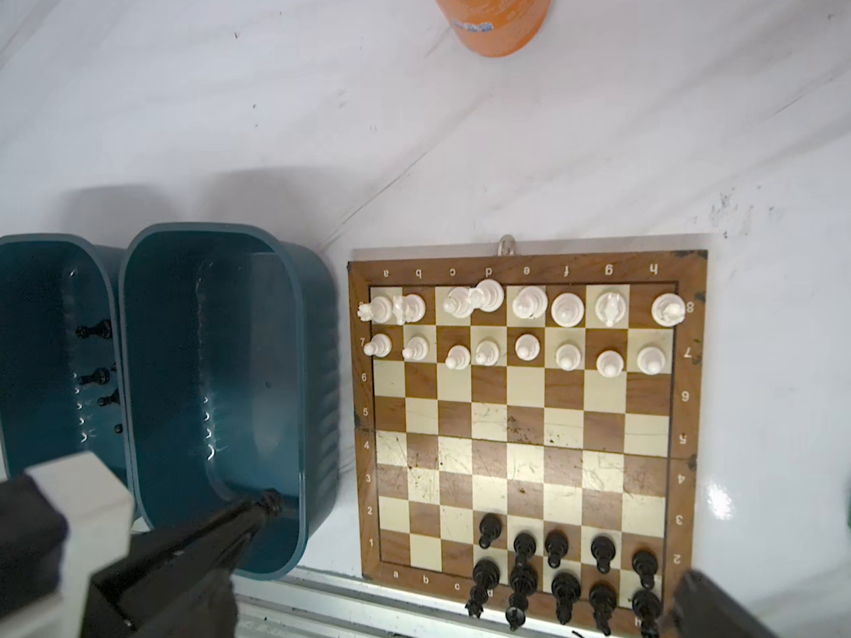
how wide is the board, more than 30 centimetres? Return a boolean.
false
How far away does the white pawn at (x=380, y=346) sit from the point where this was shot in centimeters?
about 32.8 centimetres
